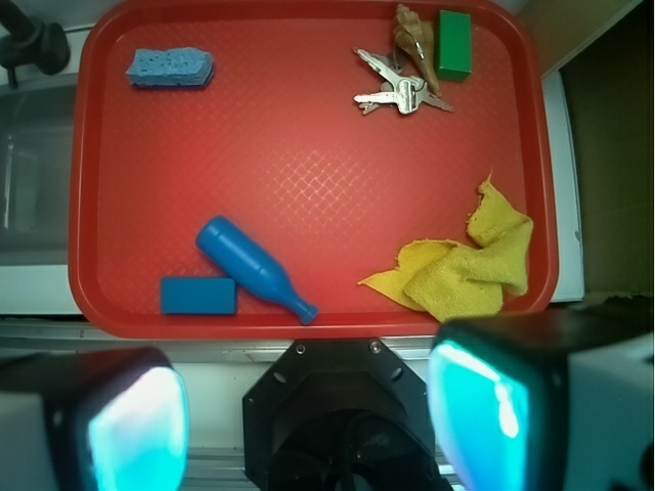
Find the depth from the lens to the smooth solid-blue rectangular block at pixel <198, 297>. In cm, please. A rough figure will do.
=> The depth is 27 cm.
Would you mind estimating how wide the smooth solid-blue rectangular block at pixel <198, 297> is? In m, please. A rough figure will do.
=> It's about 0.03 m across.
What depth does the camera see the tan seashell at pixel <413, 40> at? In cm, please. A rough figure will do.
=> Its depth is about 28 cm.
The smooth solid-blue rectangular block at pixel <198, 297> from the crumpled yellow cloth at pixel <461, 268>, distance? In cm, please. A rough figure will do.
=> Approximately 21 cm.
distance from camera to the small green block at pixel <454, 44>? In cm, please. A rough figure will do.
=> I'd estimate 28 cm.
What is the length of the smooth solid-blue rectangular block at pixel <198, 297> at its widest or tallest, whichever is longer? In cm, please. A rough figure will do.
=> Maybe 6 cm.
